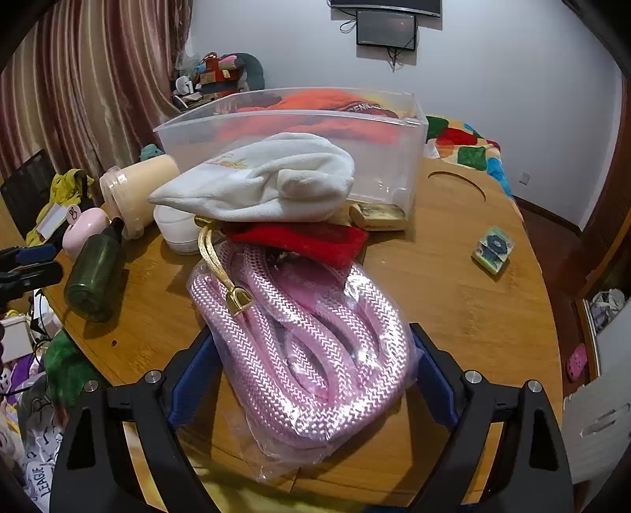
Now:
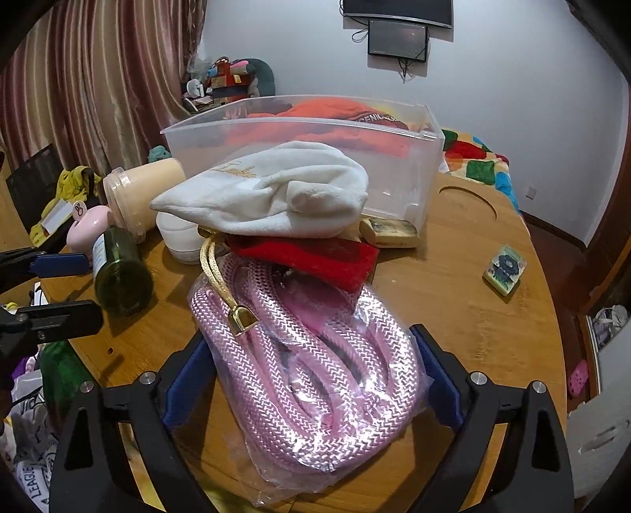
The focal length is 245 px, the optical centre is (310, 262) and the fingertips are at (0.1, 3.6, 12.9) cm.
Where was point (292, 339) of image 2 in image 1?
[287, 316]
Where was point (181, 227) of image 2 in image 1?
[178, 219]
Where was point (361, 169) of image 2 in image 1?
[347, 156]
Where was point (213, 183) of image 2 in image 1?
[208, 175]
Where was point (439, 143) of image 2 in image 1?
[422, 129]
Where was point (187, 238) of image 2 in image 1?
[184, 229]
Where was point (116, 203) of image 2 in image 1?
[113, 200]
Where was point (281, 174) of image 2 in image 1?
[271, 163]
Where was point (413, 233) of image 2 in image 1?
[401, 216]
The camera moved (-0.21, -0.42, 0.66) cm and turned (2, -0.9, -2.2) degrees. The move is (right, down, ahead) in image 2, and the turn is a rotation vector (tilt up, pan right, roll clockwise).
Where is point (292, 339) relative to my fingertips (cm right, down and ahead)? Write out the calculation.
Same point in image 1: (287, 316)
Lens distortion: too large to triangulate
Estimated depth ≈ 8.8 cm
Right of the camera ≈ -0.7 cm
Down from the camera ≈ 2.9 cm
Offset = (right, down, depth) - fingertips = (-0.7, 2.9, 8.8) - (0.1, 3.6, 12.9) = (-0.8, -0.7, -4.1) cm
Is that point where the fingertips would close? no
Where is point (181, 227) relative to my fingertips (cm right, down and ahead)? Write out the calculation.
Same point in image 1: (178, 219)
Lens distortion: too large to triangulate
Estimated depth ≈ 13.4 cm
Right of the camera ≈ -8.0 cm
Down from the camera ≈ -2.1 cm
Offset = (right, down, depth) - fingertips = (-8.0, -2.1, 13.4) - (0.1, 3.6, 12.9) = (-8.1, -5.7, 0.5) cm
Is that point where the fingertips would close? no
